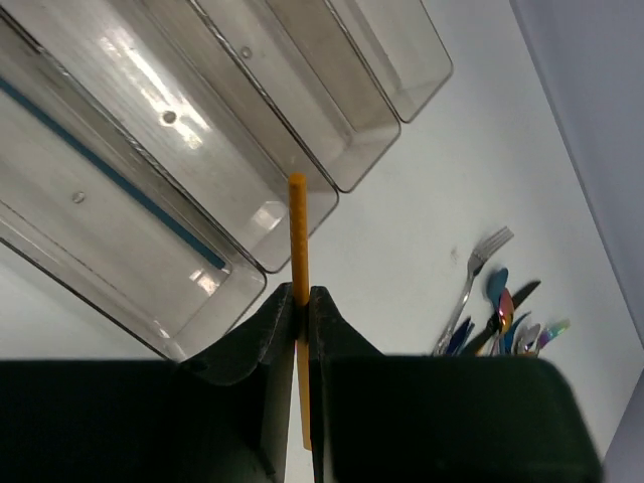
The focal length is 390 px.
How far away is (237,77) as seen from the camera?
0.291m

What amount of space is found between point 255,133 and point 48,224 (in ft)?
0.500

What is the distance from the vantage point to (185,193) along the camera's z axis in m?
0.280

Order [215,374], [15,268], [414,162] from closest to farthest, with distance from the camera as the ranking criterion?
[215,374] → [15,268] → [414,162]

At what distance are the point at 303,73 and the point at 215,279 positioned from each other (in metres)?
0.179

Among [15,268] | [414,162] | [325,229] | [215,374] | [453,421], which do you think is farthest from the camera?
[414,162]

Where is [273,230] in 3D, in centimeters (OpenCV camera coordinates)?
(-3.6, -1.4, 32.0)

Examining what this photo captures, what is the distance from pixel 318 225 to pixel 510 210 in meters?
0.289

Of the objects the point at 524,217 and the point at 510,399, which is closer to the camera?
the point at 510,399

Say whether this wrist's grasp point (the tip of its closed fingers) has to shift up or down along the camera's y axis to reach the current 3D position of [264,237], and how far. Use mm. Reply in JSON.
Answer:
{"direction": "up", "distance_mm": 25}

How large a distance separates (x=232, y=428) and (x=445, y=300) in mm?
412

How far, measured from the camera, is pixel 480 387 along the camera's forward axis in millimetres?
32

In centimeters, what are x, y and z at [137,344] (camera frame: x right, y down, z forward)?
(-12.7, 6.8, 27.4)

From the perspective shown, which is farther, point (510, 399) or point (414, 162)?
point (414, 162)

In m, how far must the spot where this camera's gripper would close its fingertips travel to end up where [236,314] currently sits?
0.175

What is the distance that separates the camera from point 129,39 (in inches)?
9.90

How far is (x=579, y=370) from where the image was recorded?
632 millimetres

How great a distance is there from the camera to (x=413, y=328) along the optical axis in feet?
1.368

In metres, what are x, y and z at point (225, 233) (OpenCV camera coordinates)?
(-0.070, -0.011, 0.298)

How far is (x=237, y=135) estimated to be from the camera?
0.296 metres

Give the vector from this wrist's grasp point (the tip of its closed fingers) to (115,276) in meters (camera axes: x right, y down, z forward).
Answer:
(-0.130, 0.002, 0.112)

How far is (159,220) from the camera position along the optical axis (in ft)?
0.896

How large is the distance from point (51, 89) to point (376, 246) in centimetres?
27.7

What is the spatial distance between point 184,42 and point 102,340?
0.692 feet

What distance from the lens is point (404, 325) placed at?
16.14 inches

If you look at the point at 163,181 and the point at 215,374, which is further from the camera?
the point at 163,181

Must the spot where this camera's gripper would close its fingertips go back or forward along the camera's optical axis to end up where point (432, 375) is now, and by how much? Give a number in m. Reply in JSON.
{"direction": "back", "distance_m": 0.116}
